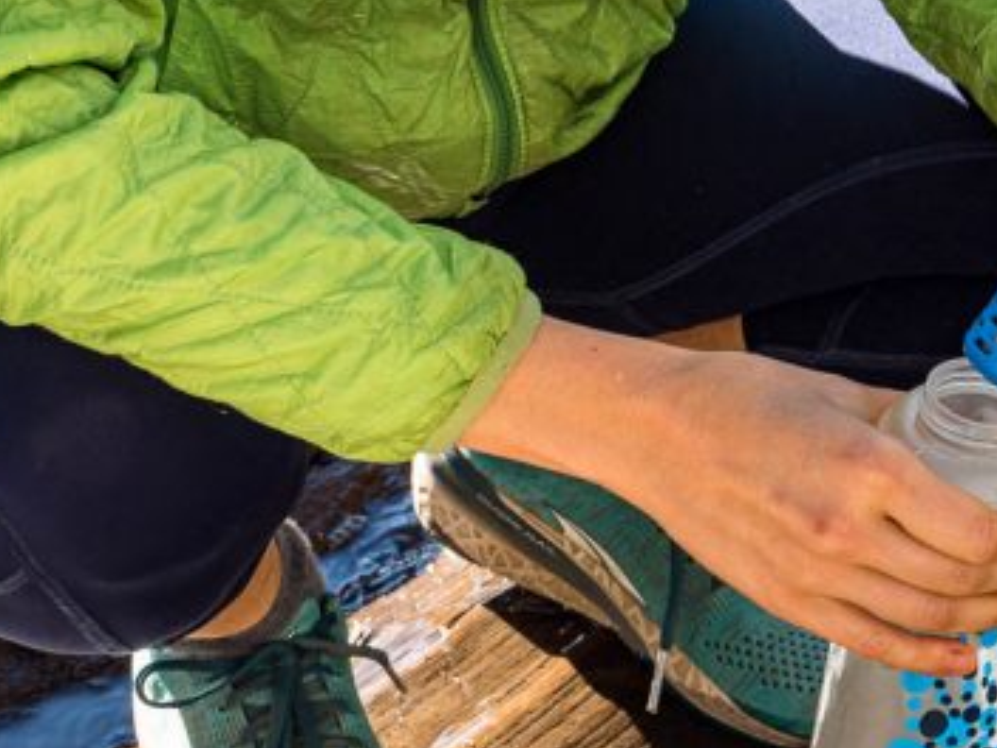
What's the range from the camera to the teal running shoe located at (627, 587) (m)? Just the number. 1.37
